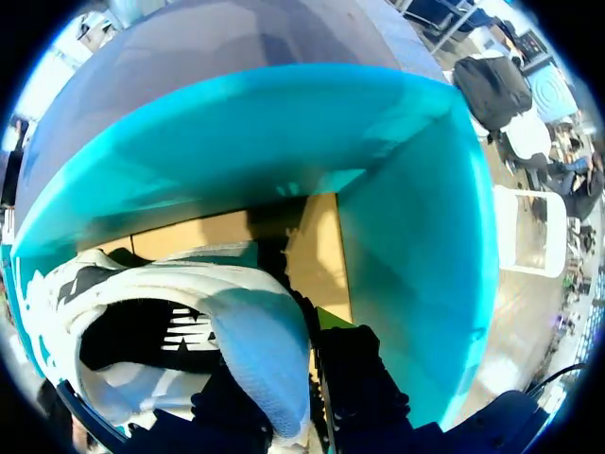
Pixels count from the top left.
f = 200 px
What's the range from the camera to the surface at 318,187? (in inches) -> I'd estimate 5.5 inches.
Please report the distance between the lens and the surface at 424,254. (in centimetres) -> Roughly 6.3 centimetres from the viewpoint.
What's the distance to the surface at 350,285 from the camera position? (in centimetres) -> That's 16.5 centimetres.
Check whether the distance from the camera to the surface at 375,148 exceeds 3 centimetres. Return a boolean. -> true
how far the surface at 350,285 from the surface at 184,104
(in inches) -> That's roughly 6.6 inches.
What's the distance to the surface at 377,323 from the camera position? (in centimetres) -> Close to 11.5 centimetres.
